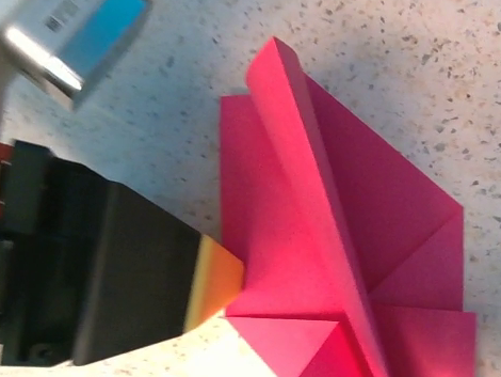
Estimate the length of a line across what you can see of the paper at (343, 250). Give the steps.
Physical size ~ 9.9 cm
Edges: (253, 347), (418, 171)
Size in the image = sqrt((418 - 253)**2 + (347 - 171)**2) = 241 px
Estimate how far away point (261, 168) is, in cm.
18.5
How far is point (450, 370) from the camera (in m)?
0.145
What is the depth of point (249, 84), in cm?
17.7
